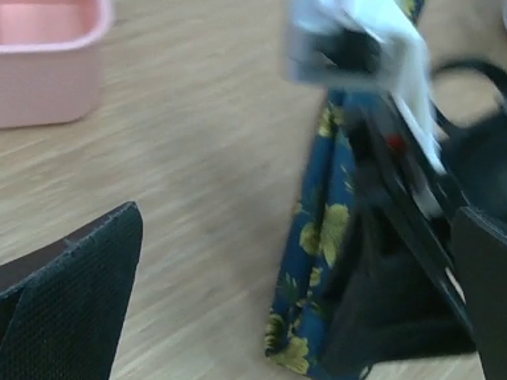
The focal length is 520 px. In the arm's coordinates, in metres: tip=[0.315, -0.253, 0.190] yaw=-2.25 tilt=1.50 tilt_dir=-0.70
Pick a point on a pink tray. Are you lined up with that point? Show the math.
Pink tray: at (1, 8)
Going straight down, the gripper lands at: (221, 367)
Gap right in the image ~ -0.177 m
Gap up in the image ~ 0.223 m
Image right, in the arm's axes = (cos(yaw), sin(yaw)) = (cos(-2.25), sin(-2.25)) = (-0.628, -0.778)
Image up, in the arm's axes = (-sin(yaw), cos(yaw)) = (0.778, -0.628)
Move = gap right * image right + gap up * image up = -0.177 * (-0.628, -0.778) + 0.223 * (0.778, -0.628) = (0.285, -0.002) m
Target = tip + move = (0.315, -0.253) + (0.285, -0.002) = (0.600, -0.255) m
Length of the move = sqrt(0.285**2 + (-0.002)**2) = 0.285 m
Lined up (within 0.02 m)? 0.285 >= 0.02, so no
